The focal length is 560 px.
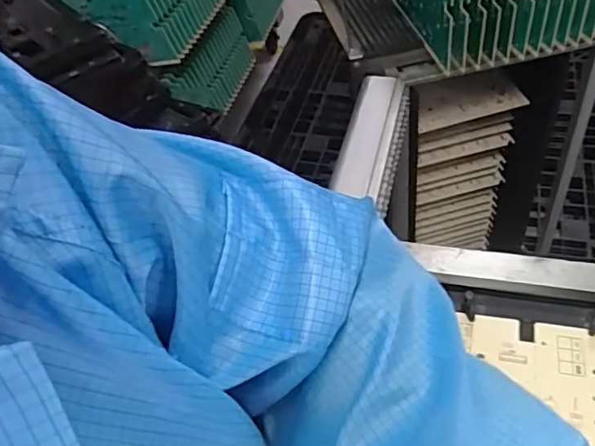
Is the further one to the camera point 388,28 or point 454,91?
point 454,91

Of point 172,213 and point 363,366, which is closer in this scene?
point 172,213

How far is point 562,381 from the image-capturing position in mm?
380

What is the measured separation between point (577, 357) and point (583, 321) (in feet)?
0.102

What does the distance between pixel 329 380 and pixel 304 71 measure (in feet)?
4.813

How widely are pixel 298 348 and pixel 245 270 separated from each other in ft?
0.157

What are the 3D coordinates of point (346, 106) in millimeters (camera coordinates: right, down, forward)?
(140, -322, 1529)

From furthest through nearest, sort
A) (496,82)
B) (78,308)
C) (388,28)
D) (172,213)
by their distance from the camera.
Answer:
1. (496,82)
2. (388,28)
3. (172,213)
4. (78,308)

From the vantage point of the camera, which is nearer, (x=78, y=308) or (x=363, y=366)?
(x=78, y=308)

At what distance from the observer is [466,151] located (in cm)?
90.0

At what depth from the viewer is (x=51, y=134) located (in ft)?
0.729

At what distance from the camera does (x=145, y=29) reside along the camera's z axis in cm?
107.0

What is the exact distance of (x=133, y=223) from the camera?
238 mm

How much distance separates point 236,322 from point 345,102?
1307mm

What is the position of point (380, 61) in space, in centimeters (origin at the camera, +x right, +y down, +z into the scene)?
(10.5, -20.2, 68.4)

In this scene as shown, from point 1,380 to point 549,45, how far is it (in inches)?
26.11

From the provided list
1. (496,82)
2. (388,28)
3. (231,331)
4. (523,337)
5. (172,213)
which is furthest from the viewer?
(496,82)

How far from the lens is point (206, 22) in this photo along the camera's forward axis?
1.216 metres

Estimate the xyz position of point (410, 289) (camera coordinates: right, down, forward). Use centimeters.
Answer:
(6.6, 3.8, 31.9)

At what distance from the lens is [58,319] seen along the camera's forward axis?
8.23 inches

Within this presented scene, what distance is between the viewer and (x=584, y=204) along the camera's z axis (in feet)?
3.861

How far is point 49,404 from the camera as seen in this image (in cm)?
17.9

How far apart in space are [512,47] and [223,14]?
82.3cm
